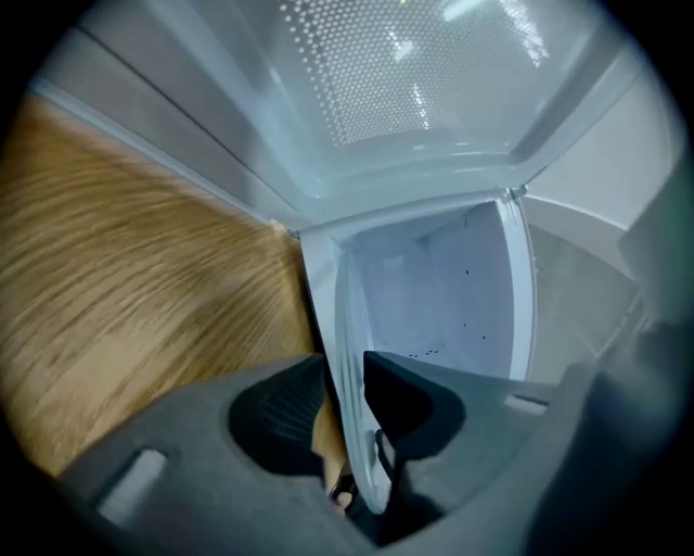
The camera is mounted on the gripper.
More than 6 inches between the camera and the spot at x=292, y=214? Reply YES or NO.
NO.
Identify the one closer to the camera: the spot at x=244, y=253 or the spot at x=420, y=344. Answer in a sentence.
From the camera's viewpoint, the closer of the spot at x=244, y=253 and the spot at x=420, y=344 is the spot at x=244, y=253.
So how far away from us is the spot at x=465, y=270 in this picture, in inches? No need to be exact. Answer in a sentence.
Measured from the camera, the spot at x=465, y=270 is 9 inches away.
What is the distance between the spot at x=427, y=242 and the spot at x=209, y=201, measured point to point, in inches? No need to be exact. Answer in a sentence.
The straight-line distance between the spot at x=427, y=242 and the spot at x=209, y=201 is 15 inches.
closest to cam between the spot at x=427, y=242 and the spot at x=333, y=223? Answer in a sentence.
When the spot at x=427, y=242 and the spot at x=333, y=223 are compared by distance to the camera, the closer is the spot at x=333, y=223.
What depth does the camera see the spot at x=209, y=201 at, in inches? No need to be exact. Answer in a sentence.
Relative to the camera, the spot at x=209, y=201 sits at a depth of 3 inches.
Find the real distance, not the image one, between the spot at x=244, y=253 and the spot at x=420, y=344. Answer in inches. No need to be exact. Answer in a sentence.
The distance of the spot at x=244, y=253 from the spot at x=420, y=344 is about 17 inches.
